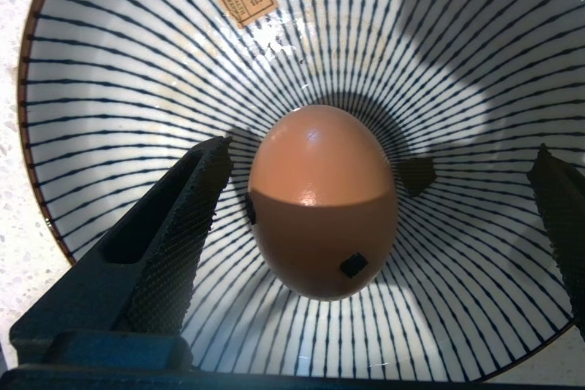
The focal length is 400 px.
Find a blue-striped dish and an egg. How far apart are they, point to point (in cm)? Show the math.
Blue-striped dish: pixel (490, 55), depth ≈ 12.1 cm
Egg: pixel (321, 178), depth ≈ 10.0 cm
Offset in the image plane ≈ 6.3 cm
Depth offset = 12.1 - 10.0 = 2.1 cm
Straight-line distance = √(offset in the image plane² + depth offset²) = √(6.3² + 2.1²) = 6.6 cm
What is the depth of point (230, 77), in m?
0.127
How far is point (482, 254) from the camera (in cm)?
15.1
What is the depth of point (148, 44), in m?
0.119
